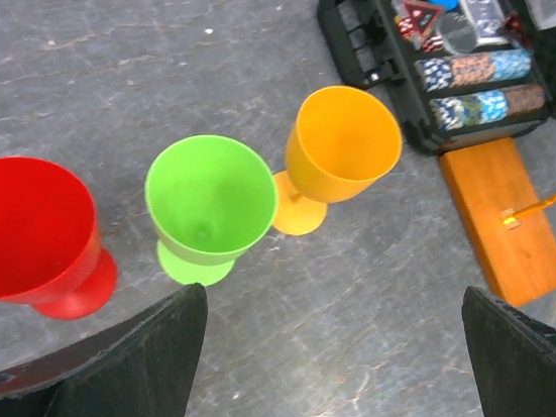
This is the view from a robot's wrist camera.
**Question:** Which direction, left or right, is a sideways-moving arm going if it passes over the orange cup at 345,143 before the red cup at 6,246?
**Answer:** left

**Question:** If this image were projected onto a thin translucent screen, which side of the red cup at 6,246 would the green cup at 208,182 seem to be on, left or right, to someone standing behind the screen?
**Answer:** left

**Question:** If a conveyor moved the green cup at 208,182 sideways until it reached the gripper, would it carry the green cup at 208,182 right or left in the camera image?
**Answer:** right

